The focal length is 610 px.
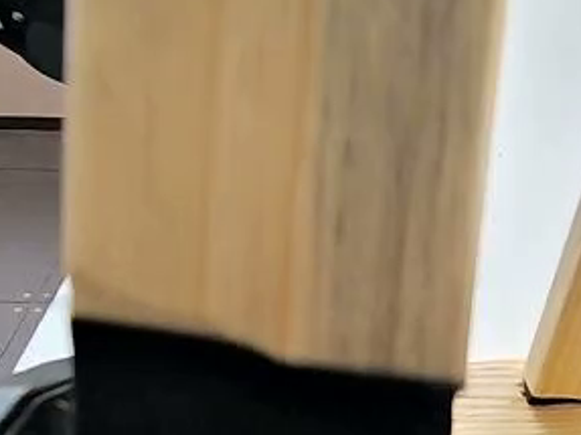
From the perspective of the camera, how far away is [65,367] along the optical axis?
9.0 centimetres

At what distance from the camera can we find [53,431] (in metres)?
0.081

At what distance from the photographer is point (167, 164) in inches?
2.64

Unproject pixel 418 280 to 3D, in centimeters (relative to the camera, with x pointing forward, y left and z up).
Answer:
(6.2, -1.3, -0.6)

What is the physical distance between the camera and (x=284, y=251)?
6.4cm

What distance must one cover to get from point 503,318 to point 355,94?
0.934 feet

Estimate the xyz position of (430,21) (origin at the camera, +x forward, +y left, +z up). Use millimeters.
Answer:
(59, -13, 18)

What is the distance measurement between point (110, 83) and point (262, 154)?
0.016m

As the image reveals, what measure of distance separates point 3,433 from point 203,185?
36 mm

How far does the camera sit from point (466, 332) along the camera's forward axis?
65 mm

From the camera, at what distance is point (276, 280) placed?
65 millimetres

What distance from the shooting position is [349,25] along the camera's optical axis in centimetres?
6.0

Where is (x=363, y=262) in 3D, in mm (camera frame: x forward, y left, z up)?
(63, -7, -4)

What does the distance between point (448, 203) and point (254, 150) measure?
0.020 metres

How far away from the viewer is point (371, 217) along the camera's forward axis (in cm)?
6.2

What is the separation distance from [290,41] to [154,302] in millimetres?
30

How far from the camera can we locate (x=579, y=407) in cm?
24.2
